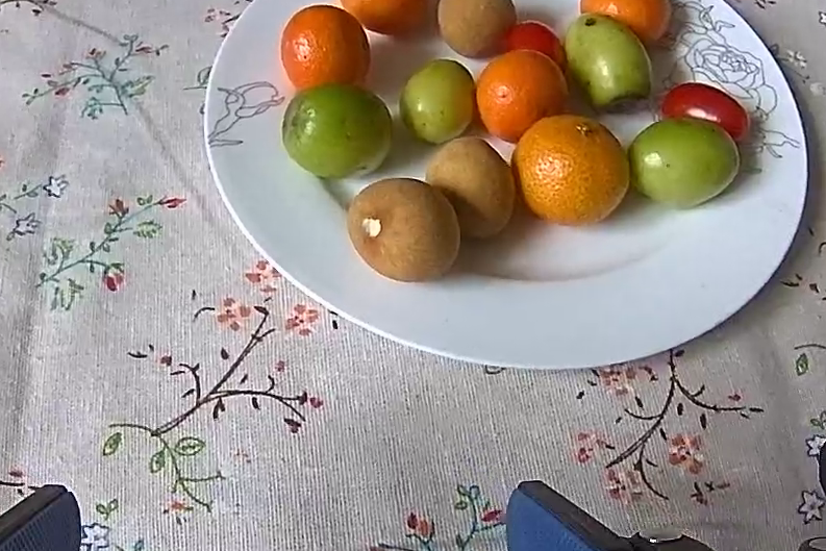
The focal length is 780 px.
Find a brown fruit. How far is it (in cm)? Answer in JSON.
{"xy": [400, 225], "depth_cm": 19.9}
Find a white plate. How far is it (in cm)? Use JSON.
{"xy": [545, 296], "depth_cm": 21.2}
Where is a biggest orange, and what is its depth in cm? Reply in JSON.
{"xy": [568, 159], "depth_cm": 20.7}
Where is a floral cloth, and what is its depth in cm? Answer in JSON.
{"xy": [291, 489], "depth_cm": 20.3}
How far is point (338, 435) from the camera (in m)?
0.209
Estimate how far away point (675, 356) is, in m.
0.207
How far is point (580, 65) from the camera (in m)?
0.237
